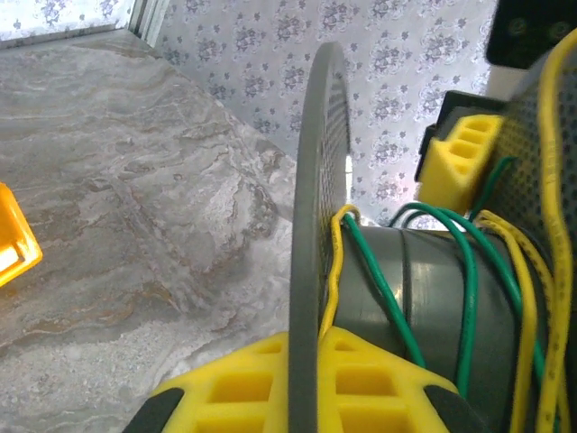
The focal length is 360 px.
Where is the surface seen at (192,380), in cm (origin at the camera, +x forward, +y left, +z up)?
(6.7, 1.9, -3.1)

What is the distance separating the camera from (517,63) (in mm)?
187

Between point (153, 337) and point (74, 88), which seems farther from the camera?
point (74, 88)

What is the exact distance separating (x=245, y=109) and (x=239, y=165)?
8.62 inches

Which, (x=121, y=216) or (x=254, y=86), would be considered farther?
(x=254, y=86)

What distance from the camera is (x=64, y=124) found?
0.437 meters

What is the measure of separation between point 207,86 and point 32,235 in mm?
536

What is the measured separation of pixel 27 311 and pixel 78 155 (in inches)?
7.86

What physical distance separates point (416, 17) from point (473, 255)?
23.48 inches

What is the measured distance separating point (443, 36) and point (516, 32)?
467 mm

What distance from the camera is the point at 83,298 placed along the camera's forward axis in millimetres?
328

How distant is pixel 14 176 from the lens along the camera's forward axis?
1.187ft

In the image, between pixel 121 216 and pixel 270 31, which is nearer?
pixel 121 216

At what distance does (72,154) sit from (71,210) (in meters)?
0.084

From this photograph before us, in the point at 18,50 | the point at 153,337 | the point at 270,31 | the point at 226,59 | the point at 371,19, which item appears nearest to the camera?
the point at 153,337

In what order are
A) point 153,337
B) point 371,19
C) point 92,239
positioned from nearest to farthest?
point 153,337 < point 92,239 < point 371,19

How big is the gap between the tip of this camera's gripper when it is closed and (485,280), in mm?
57

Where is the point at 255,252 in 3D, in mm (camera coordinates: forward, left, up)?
(482, 51, -48)

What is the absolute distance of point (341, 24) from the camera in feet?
2.002

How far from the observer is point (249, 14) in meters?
0.644

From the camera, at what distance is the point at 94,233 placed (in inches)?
14.65

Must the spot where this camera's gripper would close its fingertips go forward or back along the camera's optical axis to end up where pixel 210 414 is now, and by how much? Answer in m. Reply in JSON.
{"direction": "back", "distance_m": 0.035}

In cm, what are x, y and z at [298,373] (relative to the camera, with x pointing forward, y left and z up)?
(5.7, -0.1, -2.6)

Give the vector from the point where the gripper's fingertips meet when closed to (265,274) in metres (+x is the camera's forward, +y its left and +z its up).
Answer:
(0.375, 0.038, -0.041)

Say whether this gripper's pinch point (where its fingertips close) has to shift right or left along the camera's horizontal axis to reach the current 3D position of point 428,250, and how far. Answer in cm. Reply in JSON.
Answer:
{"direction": "right", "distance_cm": 4.0}

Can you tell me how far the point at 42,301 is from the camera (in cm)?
30.8

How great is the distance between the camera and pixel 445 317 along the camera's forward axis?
3.75 inches
